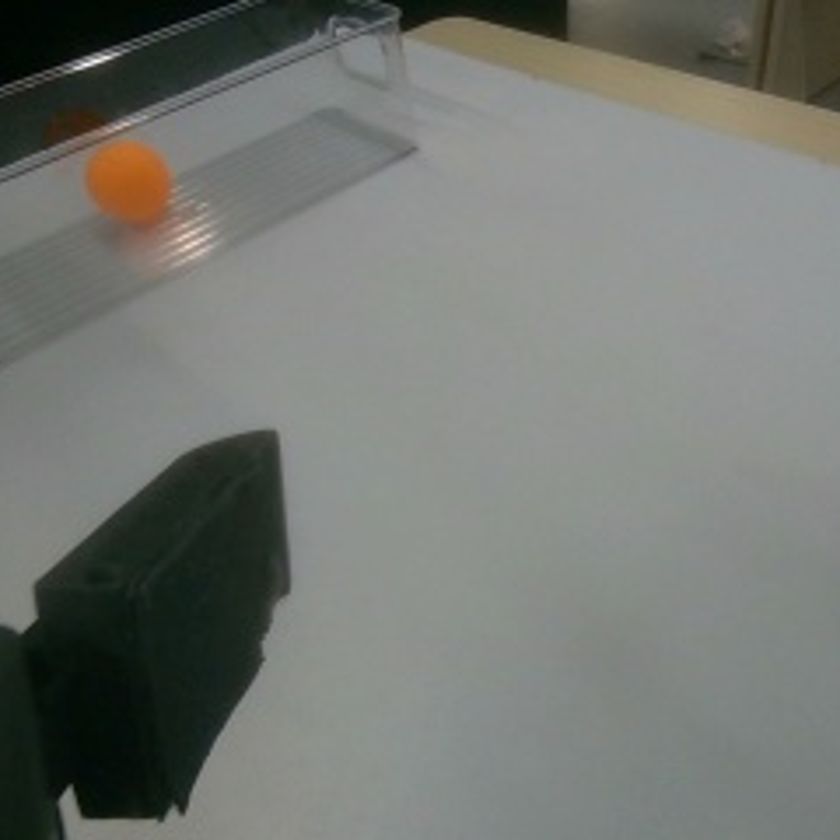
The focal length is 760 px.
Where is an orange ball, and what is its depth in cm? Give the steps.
Pixel: (131, 183)
Endpoints: (127, 141), (127, 222)
Size in the image = 222 - 141 = 81 px
Real size: about 3.5 cm
Distance from the camera = focal length * real size / size in the image = 760 * 3.5 / 81 = 32.8 cm
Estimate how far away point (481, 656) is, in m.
0.22
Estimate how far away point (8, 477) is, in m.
0.28
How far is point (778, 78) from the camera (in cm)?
172.4
